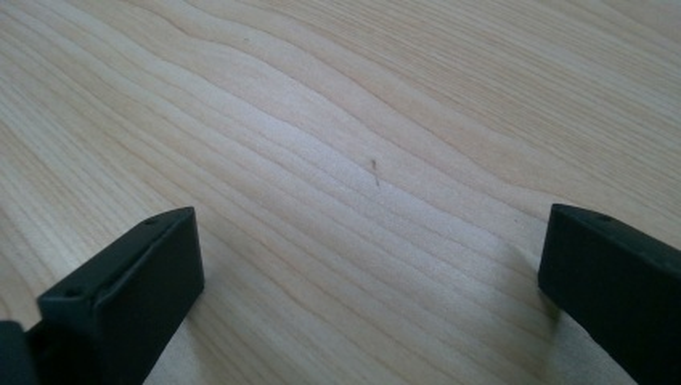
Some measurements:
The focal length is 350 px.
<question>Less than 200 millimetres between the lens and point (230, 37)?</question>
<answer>Yes</answer>
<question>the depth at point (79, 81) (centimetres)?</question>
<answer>13.1 centimetres</answer>
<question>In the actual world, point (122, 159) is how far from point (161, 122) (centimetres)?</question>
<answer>1.8 centimetres</answer>
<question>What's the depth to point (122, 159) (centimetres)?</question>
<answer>11.7 centimetres</answer>
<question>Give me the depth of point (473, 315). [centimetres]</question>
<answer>9.8 centimetres</answer>
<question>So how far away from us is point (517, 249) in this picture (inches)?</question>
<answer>4.2 inches</answer>
